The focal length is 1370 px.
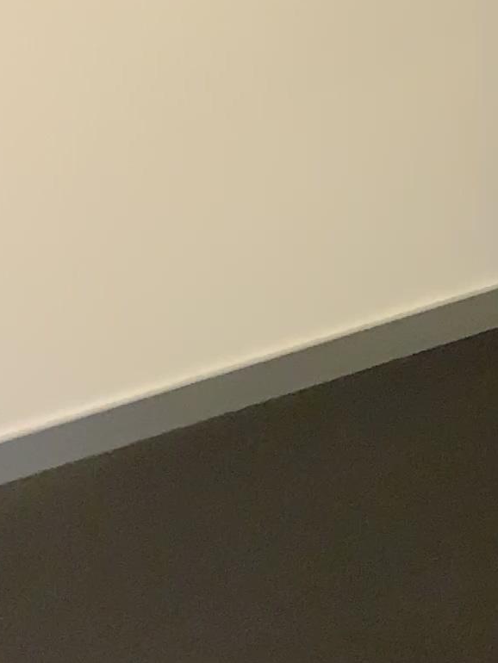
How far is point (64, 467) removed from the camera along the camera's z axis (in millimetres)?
2090

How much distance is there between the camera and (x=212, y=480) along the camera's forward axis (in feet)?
6.68

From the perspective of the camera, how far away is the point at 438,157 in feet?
6.64

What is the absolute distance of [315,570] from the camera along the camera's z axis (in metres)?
1.87

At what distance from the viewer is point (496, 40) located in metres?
1.94

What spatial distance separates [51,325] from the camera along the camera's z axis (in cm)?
199

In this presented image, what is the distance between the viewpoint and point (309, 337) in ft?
7.00

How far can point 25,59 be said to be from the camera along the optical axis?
1.75m
